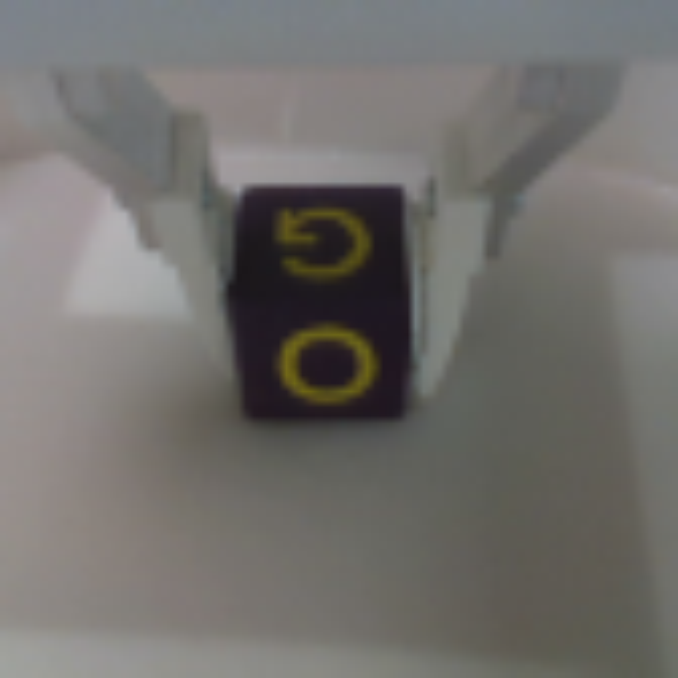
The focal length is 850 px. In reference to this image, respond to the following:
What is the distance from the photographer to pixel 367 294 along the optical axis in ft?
0.531

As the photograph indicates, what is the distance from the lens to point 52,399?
187 mm

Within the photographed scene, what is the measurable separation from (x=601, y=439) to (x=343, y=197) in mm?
73

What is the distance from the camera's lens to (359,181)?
0.775 ft

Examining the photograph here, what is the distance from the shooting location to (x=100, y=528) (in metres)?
0.165

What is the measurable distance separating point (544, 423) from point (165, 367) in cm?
8.4

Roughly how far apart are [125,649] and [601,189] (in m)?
0.165

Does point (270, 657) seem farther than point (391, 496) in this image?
No

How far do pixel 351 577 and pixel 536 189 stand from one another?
0.406 feet

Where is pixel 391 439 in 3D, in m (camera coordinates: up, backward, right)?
(-0.021, -0.177, 0.009)

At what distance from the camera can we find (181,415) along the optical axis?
183 millimetres

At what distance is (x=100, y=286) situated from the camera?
0.689ft

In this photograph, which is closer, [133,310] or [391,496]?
[391,496]

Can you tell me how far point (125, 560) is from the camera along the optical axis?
16.0 centimetres

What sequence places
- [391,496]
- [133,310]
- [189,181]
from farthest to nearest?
[133,310]
[391,496]
[189,181]

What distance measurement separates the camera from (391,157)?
24.3cm

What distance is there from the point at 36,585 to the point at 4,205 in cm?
11.5

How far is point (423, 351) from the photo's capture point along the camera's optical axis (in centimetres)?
17.7

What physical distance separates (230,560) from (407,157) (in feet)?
0.432

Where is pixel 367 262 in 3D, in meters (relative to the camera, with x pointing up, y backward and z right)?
(0.015, -0.167, 0.004)

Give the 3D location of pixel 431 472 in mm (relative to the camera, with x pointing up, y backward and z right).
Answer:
(-27, -171, 17)

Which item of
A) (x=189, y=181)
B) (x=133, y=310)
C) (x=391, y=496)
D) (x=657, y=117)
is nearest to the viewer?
(x=189, y=181)

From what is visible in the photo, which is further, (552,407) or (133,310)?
(133,310)
